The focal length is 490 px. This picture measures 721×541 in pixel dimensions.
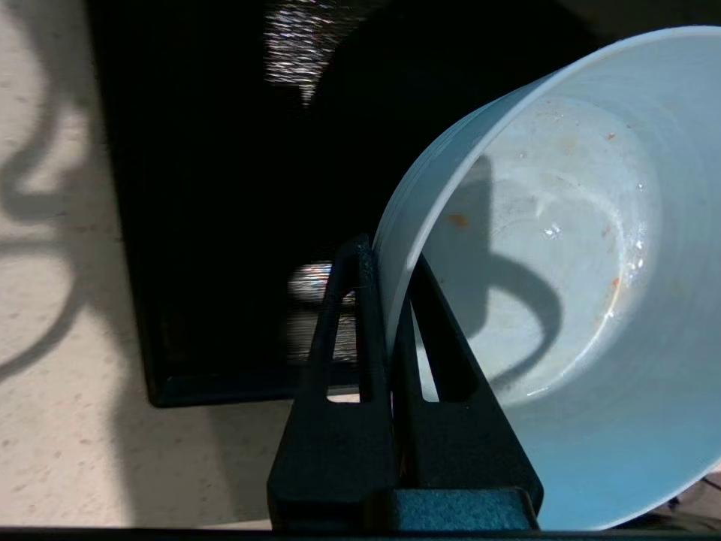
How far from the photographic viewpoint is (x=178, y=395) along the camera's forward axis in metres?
0.193

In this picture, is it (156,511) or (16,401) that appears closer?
(16,401)

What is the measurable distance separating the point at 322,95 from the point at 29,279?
130 millimetres

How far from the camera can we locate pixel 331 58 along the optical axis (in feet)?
0.561

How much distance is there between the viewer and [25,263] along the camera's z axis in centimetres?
17.8

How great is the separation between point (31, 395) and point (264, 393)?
9.8cm

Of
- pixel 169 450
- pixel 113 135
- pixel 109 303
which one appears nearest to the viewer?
pixel 113 135

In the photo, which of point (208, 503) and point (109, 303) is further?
point (208, 503)

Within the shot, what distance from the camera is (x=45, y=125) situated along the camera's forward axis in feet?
0.534

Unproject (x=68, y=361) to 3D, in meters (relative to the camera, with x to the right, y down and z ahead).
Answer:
(-0.121, 0.038, 0.196)

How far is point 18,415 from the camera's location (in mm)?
200

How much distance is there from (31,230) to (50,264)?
0.014 metres

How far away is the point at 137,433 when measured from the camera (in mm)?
216

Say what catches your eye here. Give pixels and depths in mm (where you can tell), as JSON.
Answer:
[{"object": "dish", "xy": [605, 263]}, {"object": "tray", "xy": [215, 226], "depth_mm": 183}]

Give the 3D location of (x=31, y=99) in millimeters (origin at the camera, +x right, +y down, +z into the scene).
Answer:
(-110, -57, 159)

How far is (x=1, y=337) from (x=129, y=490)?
9.3 cm

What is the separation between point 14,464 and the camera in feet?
0.684

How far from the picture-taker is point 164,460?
0.224 m
